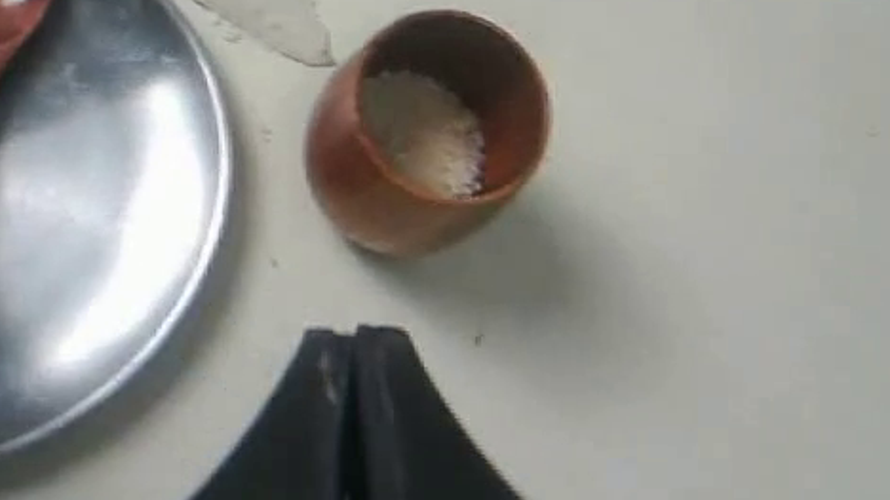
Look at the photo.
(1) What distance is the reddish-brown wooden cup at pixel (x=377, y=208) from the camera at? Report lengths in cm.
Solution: ~29.4 centimeters
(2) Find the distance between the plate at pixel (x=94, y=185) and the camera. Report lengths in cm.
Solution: ~32.9 centimeters
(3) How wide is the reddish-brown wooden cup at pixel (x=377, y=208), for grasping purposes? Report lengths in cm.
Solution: ~8.4 centimeters
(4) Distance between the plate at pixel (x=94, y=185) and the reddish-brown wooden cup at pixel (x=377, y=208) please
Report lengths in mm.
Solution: ~105 millimeters
